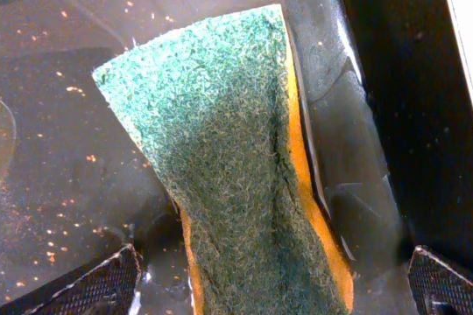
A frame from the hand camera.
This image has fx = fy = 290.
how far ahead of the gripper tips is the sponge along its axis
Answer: 0.5 inches
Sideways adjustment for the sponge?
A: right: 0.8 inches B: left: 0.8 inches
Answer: B
